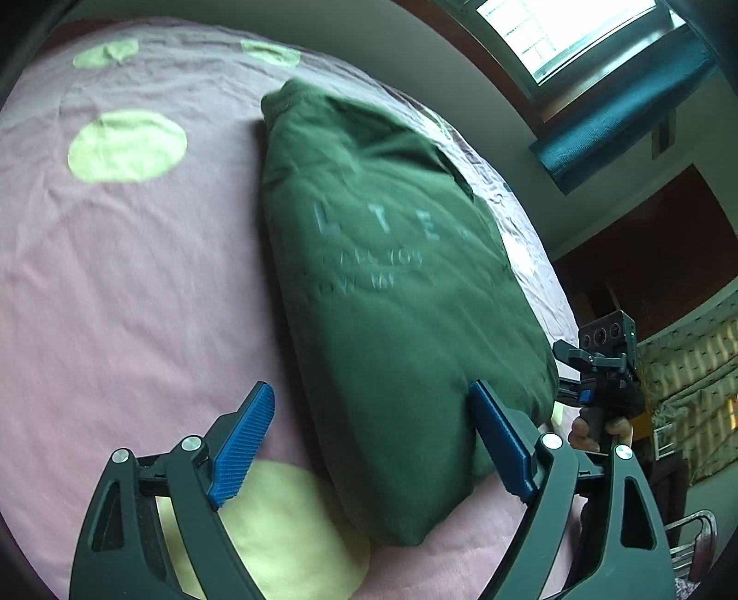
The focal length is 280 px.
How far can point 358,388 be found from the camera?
10.4 cm

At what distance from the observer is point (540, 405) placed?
14.8 cm

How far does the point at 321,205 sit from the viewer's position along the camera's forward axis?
134 mm

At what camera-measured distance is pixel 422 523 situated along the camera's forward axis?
88 millimetres

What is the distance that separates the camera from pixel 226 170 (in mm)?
167

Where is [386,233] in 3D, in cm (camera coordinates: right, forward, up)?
(0.7, 13.9, 3.8)

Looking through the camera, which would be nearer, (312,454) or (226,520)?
(226,520)

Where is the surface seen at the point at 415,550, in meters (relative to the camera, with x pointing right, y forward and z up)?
(0.026, 0.122, -0.144)

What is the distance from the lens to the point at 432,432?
10.2cm

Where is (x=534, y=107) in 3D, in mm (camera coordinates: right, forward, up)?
(619, 733, 765)

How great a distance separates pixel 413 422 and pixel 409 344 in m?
0.031

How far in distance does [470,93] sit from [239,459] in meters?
0.928

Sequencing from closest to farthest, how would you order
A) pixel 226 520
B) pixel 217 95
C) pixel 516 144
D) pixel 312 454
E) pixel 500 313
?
pixel 226 520 → pixel 312 454 → pixel 500 313 → pixel 217 95 → pixel 516 144

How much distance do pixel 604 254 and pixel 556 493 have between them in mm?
2288

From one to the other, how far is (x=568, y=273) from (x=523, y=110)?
1.540 m

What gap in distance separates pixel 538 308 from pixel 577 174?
0.833 meters

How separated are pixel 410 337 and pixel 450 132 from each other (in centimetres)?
59.2

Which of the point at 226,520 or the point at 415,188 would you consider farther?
the point at 415,188

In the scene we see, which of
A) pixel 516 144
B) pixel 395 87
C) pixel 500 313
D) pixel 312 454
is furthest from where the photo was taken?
pixel 516 144

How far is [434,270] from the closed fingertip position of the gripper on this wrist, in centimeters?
6.4

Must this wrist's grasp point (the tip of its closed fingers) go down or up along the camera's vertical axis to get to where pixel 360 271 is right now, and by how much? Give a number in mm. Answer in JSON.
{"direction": "up", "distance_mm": 51}

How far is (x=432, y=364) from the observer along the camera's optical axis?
113mm

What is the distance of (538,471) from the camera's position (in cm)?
6.2

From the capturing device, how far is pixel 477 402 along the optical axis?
0.358 ft

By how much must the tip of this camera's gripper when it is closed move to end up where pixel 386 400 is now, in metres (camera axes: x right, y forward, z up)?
(0.006, -0.028, 0.001)

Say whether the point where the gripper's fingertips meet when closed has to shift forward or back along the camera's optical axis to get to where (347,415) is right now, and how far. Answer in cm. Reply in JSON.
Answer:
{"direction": "back", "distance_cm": 2.9}
